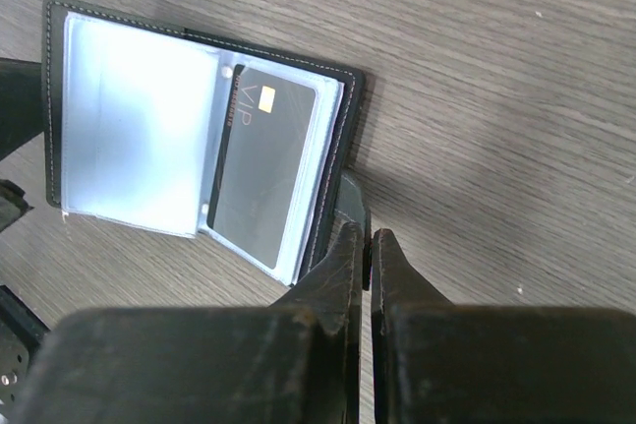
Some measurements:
**aim check on the thin credit card at pixel column 269, row 101, tolerance 0.03 meters
Return a boolean.**
false

**How much more forward travel do the fingers need to be level with the black cover at pixel column 58, row 5? In m, please. Tell me briefly.**
0.092 meters.

**how far sideways is the black cover at pixel column 58, row 5 from the tool tip
In m, please. Tell me briefly.**
From here, 0.134 meters left.

**tcp to the thin credit card at pixel column 269, row 101 along the approach axis, how far
In m, please. Tell me briefly.**
Around 0.067 meters to go.

